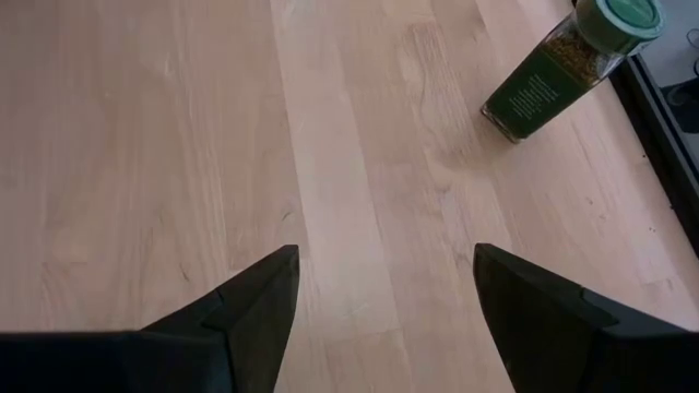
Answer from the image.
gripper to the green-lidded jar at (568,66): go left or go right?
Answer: Right.
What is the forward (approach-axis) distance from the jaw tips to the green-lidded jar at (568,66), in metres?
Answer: 0.128 metres.
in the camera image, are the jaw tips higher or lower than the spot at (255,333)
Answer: Higher.
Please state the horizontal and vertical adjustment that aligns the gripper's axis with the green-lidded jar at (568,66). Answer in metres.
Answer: Right 0.118 metres; up 0.056 metres.
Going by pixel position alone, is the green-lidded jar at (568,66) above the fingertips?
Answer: Yes.
